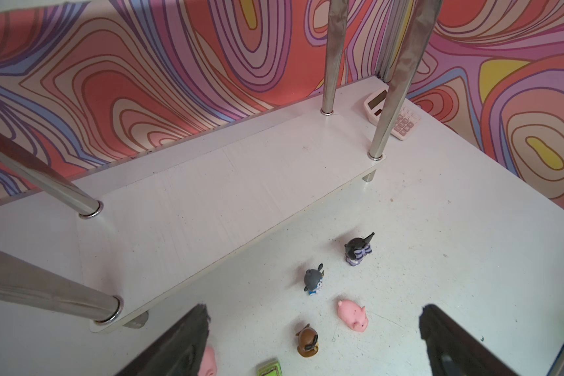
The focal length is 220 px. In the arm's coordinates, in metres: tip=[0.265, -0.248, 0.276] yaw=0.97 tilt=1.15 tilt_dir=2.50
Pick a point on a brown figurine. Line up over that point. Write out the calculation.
Brown figurine: pixel (306, 340)
Where the gripper would land: (296, 363)
Error right in the picture ≈ 0.011 m
Error up in the picture ≈ 0.020 m
Picture right, in the arm's axes = (cos(yaw), sin(yaw)) = (cos(0.97), sin(0.97)) = (0.565, 0.825)
Picture up, in the arm's axes = (-sin(yaw), cos(yaw)) = (-0.825, 0.565)
Move = error right × picture right + error up × picture up = 0.011 × (0.565, 0.825) + 0.020 × (-0.825, 0.565) = (-0.010, 0.020) m
New position = tip + move = (0.265, -0.248) + (-0.010, 0.020) = (0.255, -0.228) m
Length of the move = √((-0.010)² + 0.020²) = 0.022 m
Lined up before moving (within 0.02 m)? 0.022 ≥ 0.02, so no
